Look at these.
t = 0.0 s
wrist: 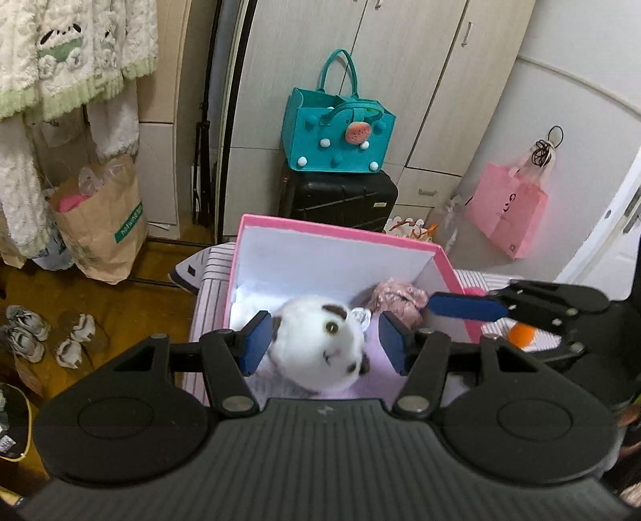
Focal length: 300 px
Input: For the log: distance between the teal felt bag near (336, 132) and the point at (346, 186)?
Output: 16.1 cm
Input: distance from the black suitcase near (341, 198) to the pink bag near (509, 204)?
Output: 63.2 cm
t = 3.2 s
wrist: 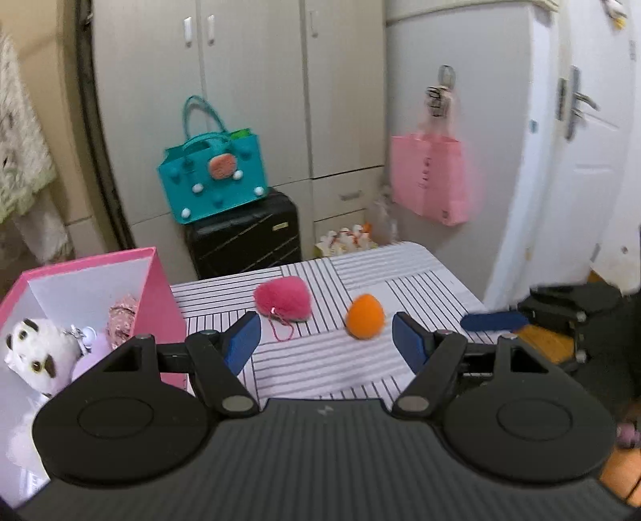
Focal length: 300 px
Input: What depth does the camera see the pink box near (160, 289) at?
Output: 25.3 cm
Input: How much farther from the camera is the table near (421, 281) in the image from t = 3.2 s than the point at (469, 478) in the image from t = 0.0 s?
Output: 34.9 cm
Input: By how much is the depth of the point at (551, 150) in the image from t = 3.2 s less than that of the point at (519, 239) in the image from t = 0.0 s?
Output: 25.3 cm
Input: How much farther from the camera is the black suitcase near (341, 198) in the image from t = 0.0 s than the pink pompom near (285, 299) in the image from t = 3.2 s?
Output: 54.8 cm
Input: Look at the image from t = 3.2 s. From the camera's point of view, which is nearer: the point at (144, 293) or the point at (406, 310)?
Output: the point at (144, 293)
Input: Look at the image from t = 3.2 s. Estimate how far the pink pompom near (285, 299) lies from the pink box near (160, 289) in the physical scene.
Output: 12.9 cm
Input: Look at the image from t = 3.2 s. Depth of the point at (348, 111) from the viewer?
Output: 105.3 cm
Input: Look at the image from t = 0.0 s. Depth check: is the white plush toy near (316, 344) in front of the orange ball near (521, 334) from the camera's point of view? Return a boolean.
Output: true
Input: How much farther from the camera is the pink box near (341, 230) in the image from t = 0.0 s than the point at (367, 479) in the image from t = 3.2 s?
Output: 23.7 cm
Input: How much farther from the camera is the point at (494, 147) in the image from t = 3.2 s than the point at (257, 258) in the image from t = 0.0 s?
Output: 40.8 cm
